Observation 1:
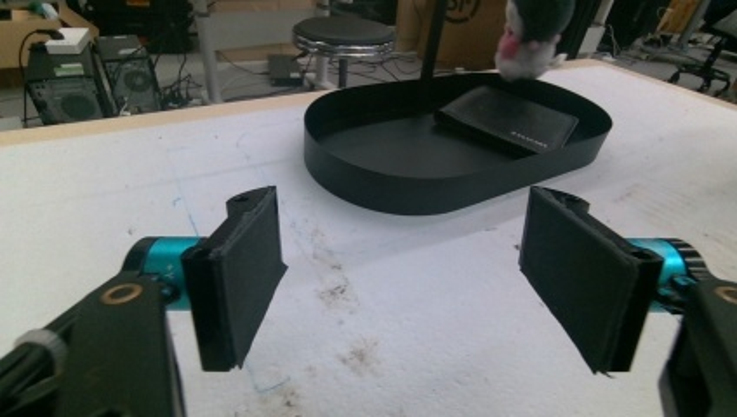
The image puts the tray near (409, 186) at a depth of 244 millimeters.
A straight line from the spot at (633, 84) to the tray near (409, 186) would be 531 millimeters long.
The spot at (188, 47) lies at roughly 2224 millimeters from the camera.
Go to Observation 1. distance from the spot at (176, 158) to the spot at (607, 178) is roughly 355 millimeters
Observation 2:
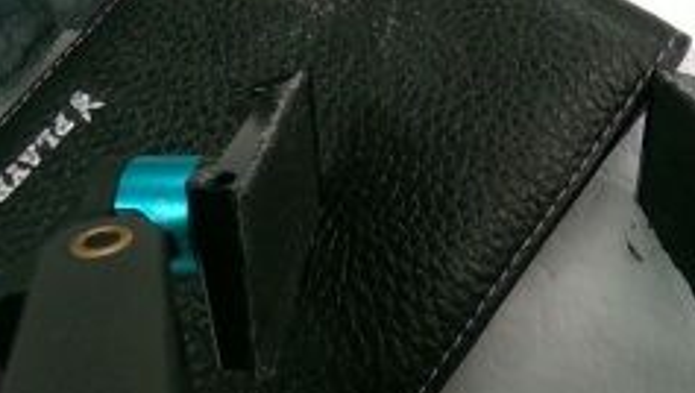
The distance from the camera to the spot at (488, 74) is 103 millimeters.
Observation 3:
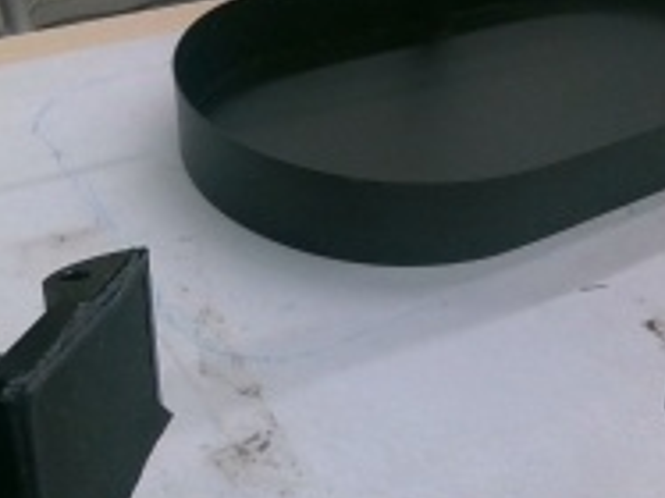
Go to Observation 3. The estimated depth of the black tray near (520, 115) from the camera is 313 millimeters.
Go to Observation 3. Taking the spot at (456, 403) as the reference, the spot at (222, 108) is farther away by 106 millimeters.
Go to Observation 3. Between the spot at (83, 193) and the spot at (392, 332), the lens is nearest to the spot at (392, 332).
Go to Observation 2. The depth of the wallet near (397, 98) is 107 millimeters.
